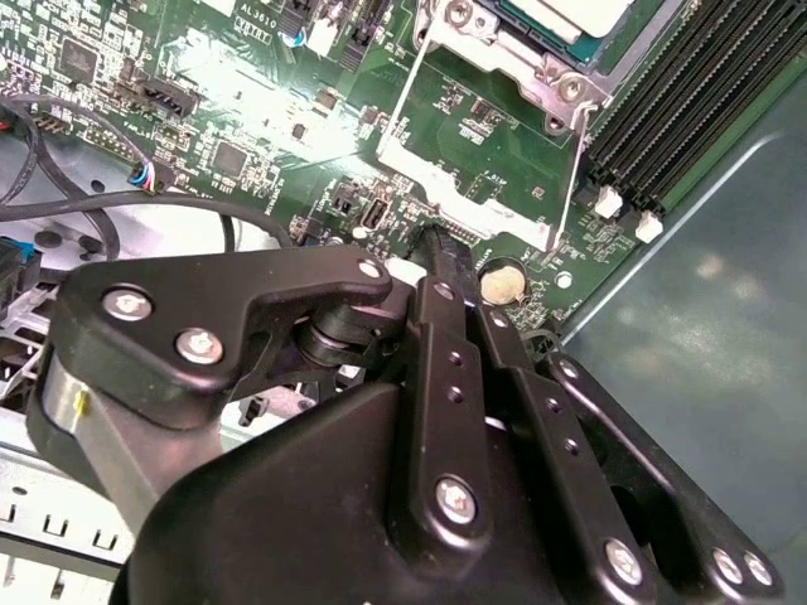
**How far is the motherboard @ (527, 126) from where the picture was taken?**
About 19 cm.

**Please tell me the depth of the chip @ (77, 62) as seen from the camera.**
About 18 cm.

